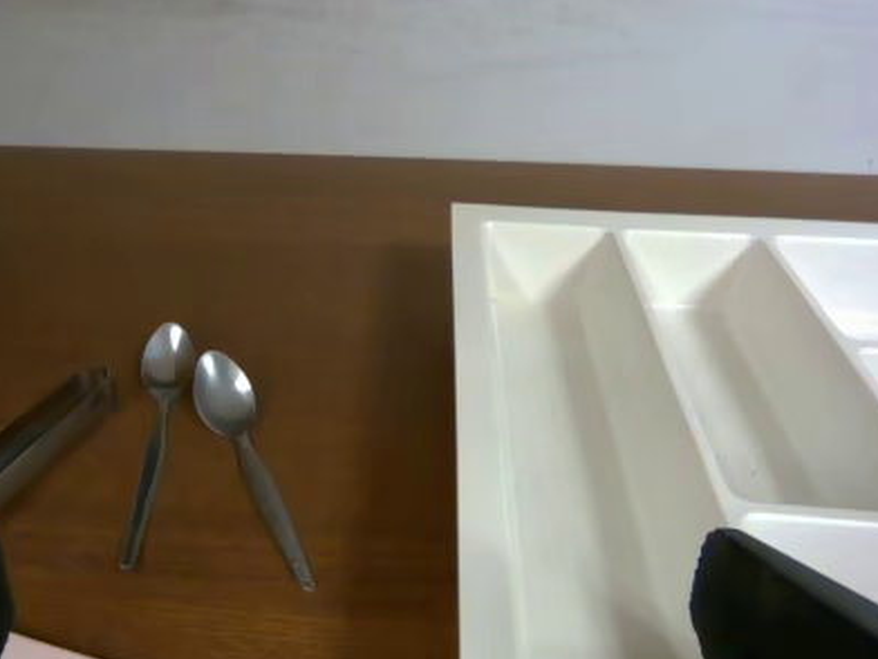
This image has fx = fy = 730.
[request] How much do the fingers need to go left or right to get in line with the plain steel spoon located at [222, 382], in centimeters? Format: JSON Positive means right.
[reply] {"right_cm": -6.4}
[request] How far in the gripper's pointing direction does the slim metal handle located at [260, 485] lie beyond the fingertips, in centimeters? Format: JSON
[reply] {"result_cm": 18.5}
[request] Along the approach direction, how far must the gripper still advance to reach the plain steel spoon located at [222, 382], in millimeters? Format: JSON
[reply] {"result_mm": 227}
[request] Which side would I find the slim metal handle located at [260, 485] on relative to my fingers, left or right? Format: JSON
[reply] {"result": "left"}
